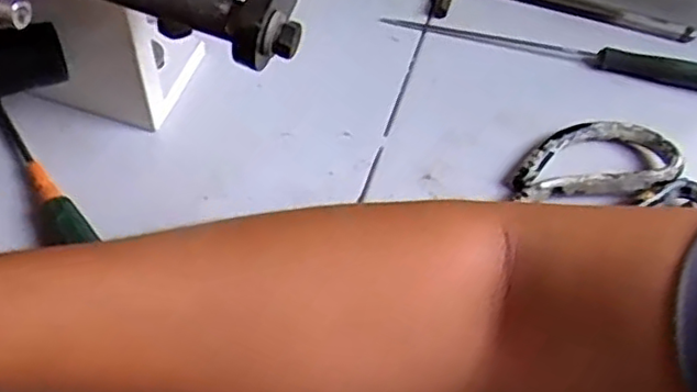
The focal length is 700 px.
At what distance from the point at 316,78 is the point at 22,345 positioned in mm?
257

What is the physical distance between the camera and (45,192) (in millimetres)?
382

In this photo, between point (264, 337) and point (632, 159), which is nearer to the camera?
point (264, 337)

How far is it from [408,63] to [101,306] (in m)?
0.278

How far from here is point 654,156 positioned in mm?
415

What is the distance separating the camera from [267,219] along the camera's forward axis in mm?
298

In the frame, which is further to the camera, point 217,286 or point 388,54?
point 388,54

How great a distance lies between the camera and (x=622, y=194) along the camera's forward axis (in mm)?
399

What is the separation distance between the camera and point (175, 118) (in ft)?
1.414

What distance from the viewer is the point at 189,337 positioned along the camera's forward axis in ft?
0.848

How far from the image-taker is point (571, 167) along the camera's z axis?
0.431 m

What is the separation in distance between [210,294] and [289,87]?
20.9 centimetres

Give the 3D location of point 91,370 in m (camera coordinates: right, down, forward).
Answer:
(-0.093, 0.063, 0.257)

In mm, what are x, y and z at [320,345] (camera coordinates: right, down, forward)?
(-10, 56, 262)

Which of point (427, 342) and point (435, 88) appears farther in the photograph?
point (435, 88)

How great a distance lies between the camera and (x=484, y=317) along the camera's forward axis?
0.914 ft

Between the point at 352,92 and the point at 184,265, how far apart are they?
8.33 inches

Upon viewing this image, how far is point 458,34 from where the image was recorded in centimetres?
47.7

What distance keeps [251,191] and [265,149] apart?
0.101 feet

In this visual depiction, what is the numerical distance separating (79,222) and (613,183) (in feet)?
0.961

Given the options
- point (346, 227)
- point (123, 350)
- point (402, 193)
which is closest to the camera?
point (123, 350)

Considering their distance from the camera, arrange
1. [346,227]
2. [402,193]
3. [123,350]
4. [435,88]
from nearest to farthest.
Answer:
[123,350] < [346,227] < [402,193] < [435,88]

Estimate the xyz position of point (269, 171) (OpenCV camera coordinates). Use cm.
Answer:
(-4.6, -1.4, 40.9)
